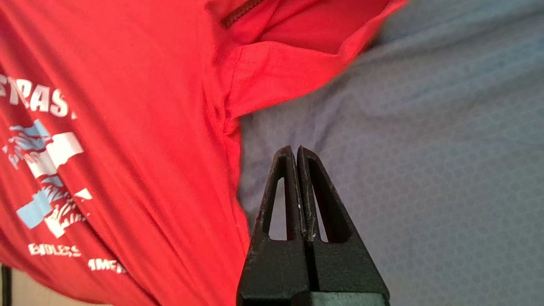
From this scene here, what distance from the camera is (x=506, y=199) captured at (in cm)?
19.1

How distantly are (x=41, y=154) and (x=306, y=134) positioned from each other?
0.826 feet

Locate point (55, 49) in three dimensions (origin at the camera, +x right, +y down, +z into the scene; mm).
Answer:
(-196, -95, 244)

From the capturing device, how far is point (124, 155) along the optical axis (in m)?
0.240

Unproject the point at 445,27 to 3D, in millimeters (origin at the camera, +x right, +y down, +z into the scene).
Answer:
(119, -87, 186)

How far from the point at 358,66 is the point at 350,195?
0.321ft

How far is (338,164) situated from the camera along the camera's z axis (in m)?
0.215

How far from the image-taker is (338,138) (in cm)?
21.2

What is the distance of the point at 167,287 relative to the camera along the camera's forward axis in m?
0.250

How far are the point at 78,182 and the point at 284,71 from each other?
215mm

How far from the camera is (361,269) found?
0.072 m

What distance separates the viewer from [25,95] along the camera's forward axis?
0.828 ft

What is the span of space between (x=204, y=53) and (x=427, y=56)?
0.158 metres

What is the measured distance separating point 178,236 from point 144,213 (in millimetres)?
37

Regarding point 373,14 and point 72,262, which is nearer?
point 373,14

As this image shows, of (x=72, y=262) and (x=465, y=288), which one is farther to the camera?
(x=72, y=262)

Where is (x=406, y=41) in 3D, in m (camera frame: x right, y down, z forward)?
(0.094, -0.080, 0.192)

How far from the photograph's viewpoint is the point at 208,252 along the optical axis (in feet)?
0.752

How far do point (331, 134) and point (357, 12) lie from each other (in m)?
0.089

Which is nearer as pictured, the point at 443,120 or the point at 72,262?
the point at 443,120

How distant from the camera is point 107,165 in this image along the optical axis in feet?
0.798
